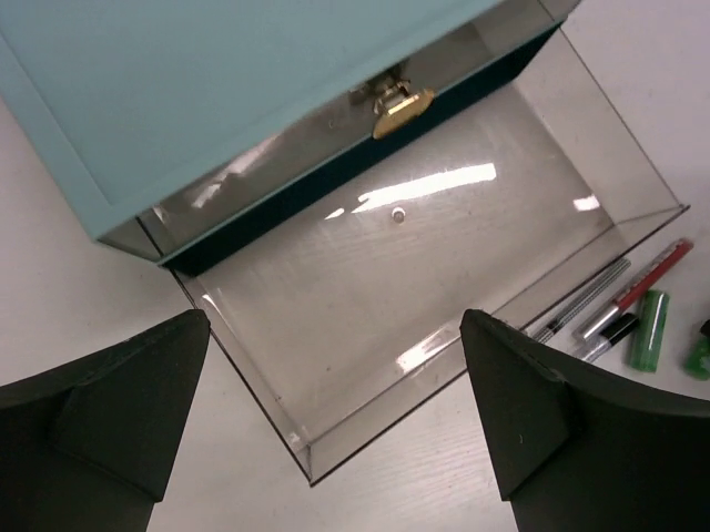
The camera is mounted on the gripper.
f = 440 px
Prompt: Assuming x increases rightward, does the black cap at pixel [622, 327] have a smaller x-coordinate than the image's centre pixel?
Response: No.

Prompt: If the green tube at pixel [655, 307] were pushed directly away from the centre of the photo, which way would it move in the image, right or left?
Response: Right.

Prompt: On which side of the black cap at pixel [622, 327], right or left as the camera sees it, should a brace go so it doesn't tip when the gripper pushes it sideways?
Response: Right.

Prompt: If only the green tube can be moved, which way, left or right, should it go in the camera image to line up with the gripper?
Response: Left.

